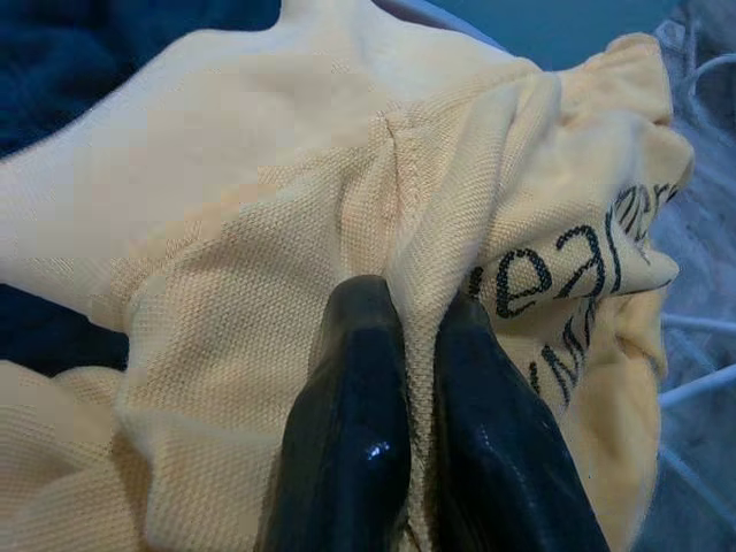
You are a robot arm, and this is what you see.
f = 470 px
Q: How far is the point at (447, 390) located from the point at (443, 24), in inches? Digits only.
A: 9.4
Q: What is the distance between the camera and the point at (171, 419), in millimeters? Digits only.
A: 76
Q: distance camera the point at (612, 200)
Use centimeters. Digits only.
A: 11.7
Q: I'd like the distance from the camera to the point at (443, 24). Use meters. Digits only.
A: 0.247
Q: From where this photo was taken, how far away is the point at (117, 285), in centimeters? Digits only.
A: 9.3
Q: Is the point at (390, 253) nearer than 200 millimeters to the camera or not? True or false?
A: true
